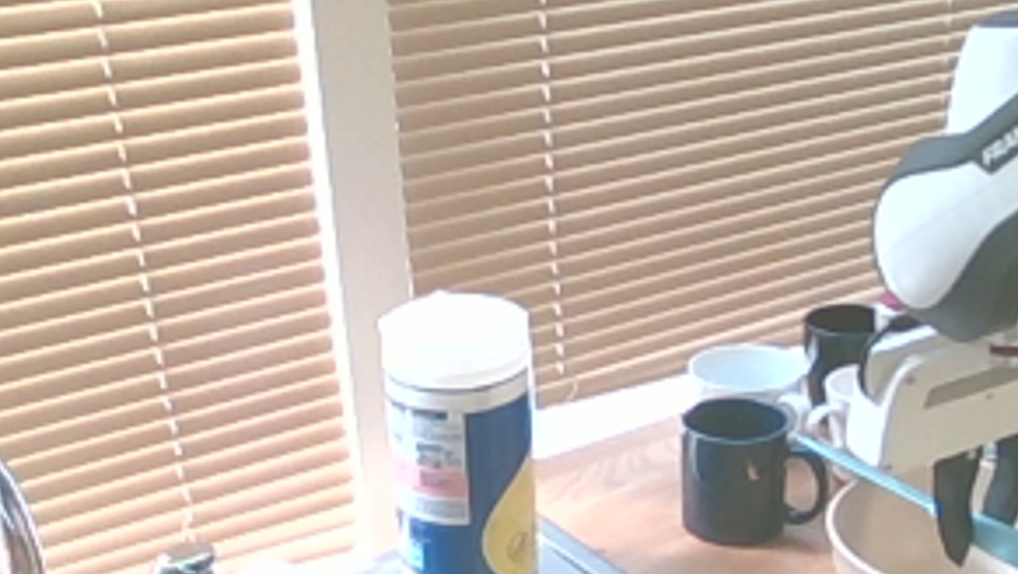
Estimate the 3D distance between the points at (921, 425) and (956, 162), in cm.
21.9
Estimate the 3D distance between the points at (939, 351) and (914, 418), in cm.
4.1
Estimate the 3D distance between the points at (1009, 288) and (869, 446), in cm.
18.7
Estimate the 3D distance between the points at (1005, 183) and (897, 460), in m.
0.24
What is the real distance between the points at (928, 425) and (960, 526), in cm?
9.7
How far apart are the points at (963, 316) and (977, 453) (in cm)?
22.1
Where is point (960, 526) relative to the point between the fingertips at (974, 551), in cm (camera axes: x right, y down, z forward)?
-2.0, -1.9, -3.4
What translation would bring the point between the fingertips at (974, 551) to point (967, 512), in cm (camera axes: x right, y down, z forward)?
-1.7, -2.8, -3.8
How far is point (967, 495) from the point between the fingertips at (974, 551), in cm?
6.3
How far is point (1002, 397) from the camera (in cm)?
81.6
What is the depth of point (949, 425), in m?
0.81
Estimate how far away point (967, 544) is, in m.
0.87
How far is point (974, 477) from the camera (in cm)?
84.7
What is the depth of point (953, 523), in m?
0.87
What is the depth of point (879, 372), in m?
0.78
